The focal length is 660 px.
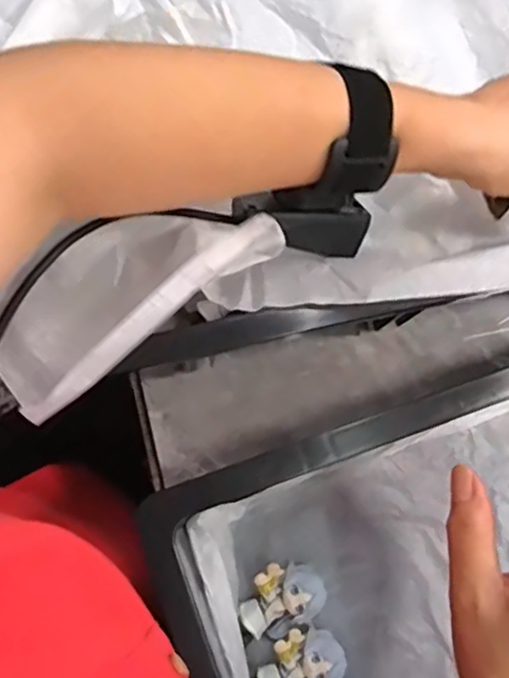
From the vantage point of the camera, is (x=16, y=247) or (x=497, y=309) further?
(x=497, y=309)

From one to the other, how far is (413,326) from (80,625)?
291 millimetres

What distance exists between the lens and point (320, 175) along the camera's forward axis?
0.305 meters

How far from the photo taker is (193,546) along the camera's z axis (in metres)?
0.371

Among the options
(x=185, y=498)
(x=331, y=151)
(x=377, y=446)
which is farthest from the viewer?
(x=377, y=446)

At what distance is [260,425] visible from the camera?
0.431m

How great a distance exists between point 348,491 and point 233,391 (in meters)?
0.097

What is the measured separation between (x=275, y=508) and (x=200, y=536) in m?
0.057

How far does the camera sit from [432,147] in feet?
1.015

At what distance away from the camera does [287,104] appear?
0.276m

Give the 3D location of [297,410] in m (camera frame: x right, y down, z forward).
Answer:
(0.028, 0.047, 0.433)

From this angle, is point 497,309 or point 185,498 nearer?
point 185,498

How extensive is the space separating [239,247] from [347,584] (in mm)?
226

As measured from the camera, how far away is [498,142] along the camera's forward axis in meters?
0.312

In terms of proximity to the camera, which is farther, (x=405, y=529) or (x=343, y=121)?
(x=405, y=529)

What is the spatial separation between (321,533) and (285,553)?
0.084 ft

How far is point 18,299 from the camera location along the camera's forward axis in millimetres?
316

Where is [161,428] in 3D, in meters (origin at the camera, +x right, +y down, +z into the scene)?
(-0.060, 0.058, 0.427)

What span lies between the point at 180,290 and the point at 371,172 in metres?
0.104

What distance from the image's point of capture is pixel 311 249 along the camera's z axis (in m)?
0.361

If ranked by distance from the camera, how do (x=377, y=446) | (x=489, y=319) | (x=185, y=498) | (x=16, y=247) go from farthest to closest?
(x=489, y=319), (x=377, y=446), (x=185, y=498), (x=16, y=247)

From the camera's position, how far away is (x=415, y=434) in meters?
0.410

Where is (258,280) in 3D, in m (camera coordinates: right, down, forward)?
(0.002, -0.032, 0.361)
